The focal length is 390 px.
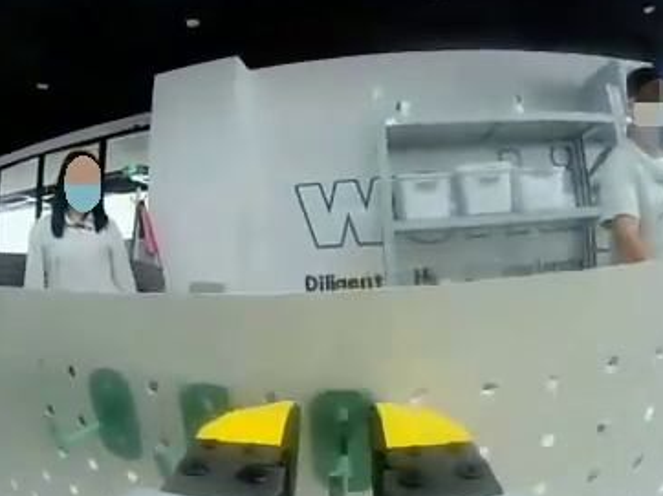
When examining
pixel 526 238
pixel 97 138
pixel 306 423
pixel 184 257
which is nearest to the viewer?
pixel 306 423

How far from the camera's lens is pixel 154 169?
101.94 inches

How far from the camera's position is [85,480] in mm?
147

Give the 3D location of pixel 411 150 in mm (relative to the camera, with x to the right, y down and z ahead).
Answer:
(526, -633, 2454)

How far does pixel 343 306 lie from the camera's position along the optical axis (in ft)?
0.42

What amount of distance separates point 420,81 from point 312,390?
277.8cm

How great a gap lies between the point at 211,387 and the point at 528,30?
3.09 meters

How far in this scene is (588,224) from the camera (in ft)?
7.55

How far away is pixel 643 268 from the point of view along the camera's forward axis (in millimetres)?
113

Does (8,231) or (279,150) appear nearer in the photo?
(279,150)

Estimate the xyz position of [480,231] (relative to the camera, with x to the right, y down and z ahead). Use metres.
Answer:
(0.979, -0.099, 2.413)

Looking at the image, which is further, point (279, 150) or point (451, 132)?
point (279, 150)

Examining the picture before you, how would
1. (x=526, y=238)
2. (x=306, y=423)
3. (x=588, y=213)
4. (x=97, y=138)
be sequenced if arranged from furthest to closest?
(x=97, y=138), (x=526, y=238), (x=588, y=213), (x=306, y=423)

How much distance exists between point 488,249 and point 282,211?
1.41 metres

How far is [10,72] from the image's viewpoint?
208.0 cm

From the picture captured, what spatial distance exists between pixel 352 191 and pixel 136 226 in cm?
152.6

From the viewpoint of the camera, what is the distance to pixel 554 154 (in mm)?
2428

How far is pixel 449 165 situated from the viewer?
2448 millimetres

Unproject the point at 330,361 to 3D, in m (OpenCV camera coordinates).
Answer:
(0.000, 0.039, 0.129)

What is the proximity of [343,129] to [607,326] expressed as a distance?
2.63 metres

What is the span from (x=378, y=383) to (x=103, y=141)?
14.198 feet

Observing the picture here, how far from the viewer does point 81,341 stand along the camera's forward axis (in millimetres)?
144

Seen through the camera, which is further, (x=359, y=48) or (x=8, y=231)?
(x=8, y=231)
